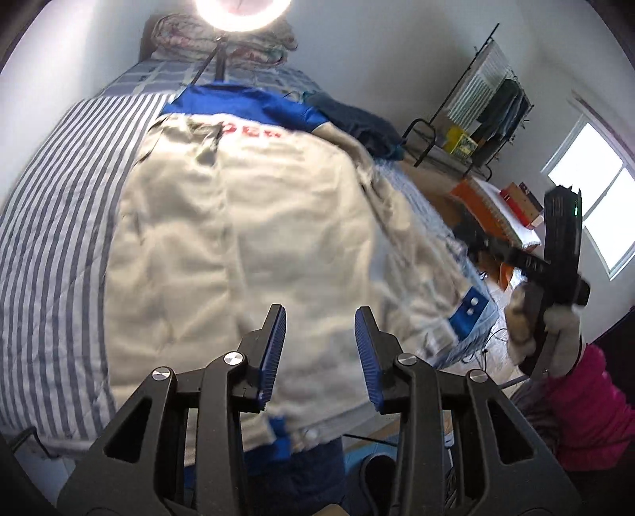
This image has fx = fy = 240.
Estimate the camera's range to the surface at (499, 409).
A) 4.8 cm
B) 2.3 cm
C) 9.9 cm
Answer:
A
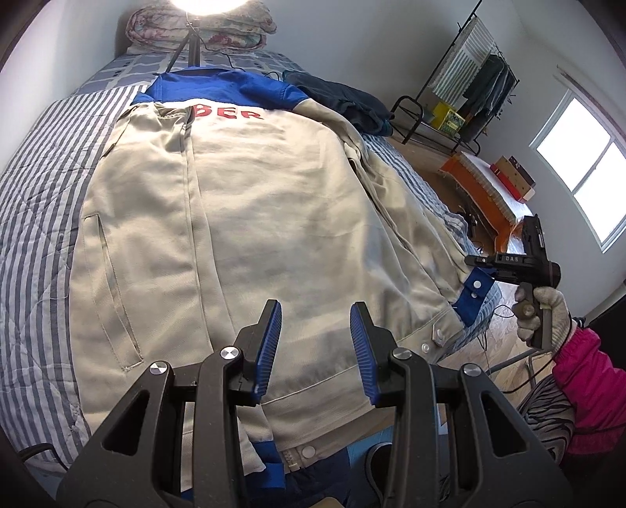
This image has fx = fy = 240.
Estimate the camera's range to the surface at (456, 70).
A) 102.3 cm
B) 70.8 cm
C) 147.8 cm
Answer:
C
